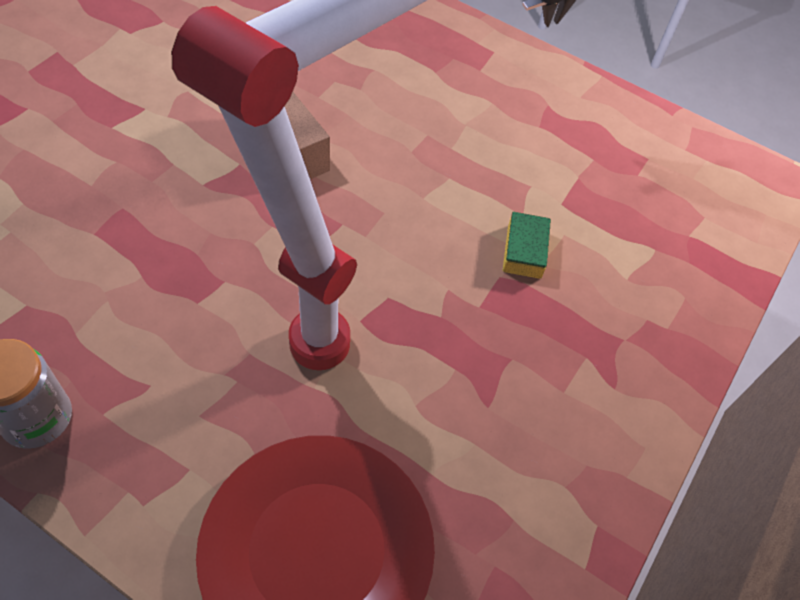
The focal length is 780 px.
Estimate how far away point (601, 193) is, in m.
1.203
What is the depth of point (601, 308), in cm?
108.8
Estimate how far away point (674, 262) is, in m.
1.141
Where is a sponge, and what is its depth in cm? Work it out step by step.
Location: (527, 245)
Endpoints: (506, 241), (548, 248)
Span in the image = sqrt((548 - 506)^2 + (248 - 241)^2) = 43 px
True span: about 5.9 cm
Distance = focal length * true span / span in the image = 780 * 5.9 / 43 = 107.0 cm
